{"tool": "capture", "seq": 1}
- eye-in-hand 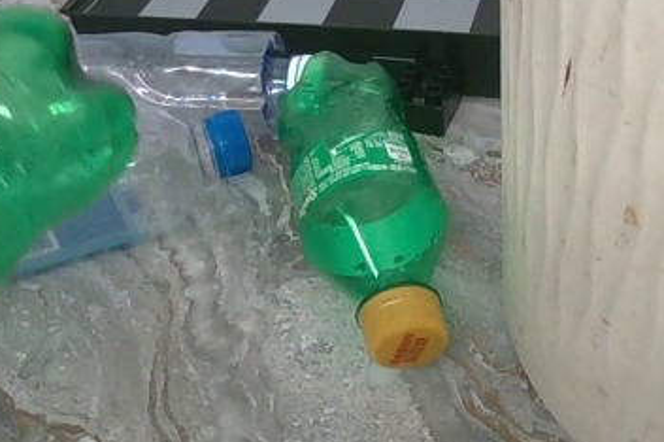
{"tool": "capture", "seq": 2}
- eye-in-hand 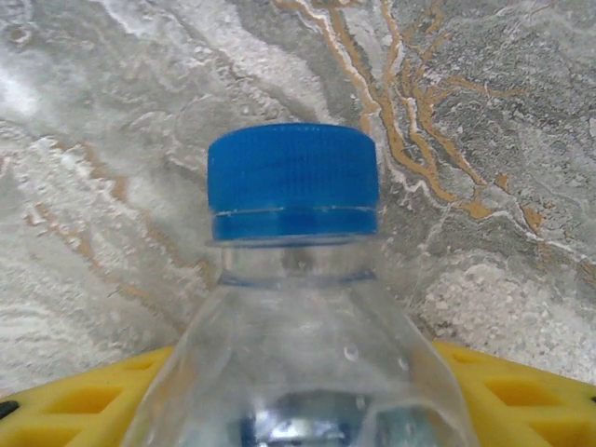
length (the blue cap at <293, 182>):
1.6 in
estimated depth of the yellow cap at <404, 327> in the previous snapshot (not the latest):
10.3 in
